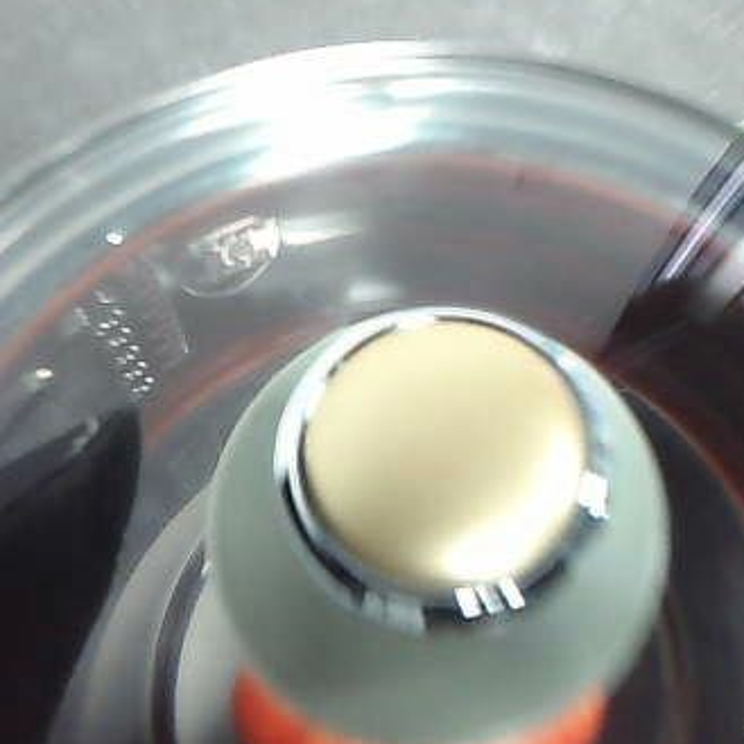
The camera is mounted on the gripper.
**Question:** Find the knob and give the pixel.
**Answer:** (x=428, y=731)

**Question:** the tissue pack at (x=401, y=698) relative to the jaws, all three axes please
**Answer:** no tissue pack in view

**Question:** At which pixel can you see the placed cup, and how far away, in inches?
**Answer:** no placed cup visible

